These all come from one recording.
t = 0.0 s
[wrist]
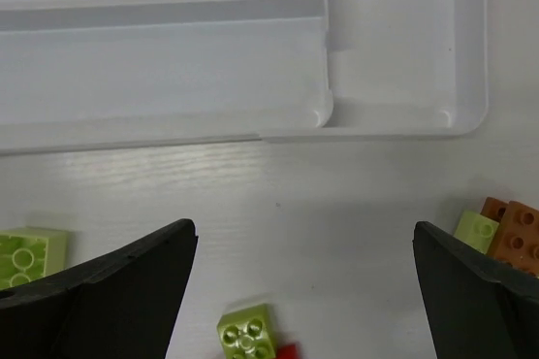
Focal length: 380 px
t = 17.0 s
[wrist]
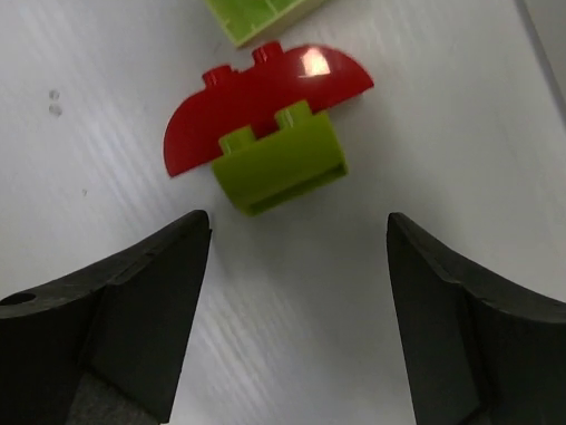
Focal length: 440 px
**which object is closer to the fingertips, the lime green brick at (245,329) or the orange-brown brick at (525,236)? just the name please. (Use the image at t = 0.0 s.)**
lime green brick

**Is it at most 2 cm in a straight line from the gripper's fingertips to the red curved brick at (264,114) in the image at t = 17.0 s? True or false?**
false

